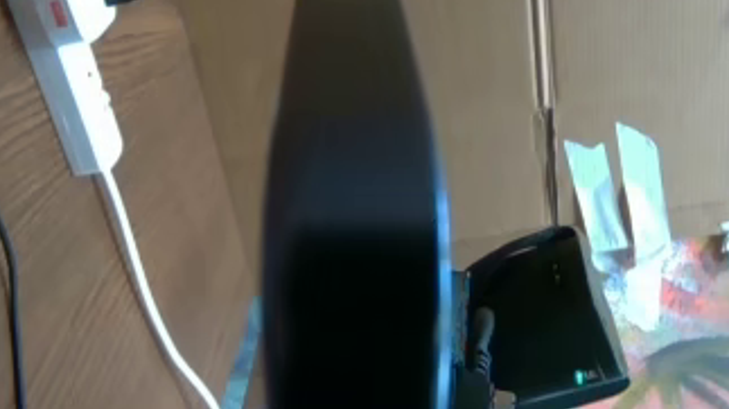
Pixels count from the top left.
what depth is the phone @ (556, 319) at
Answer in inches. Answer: 10.5 inches
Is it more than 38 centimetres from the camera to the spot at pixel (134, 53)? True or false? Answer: True
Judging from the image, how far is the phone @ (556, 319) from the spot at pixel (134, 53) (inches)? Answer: 23.5 inches
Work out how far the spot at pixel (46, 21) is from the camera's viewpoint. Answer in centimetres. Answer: 50.6 centimetres
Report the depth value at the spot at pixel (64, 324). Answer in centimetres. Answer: 52.3 centimetres
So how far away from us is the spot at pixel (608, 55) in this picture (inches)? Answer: 37.2 inches
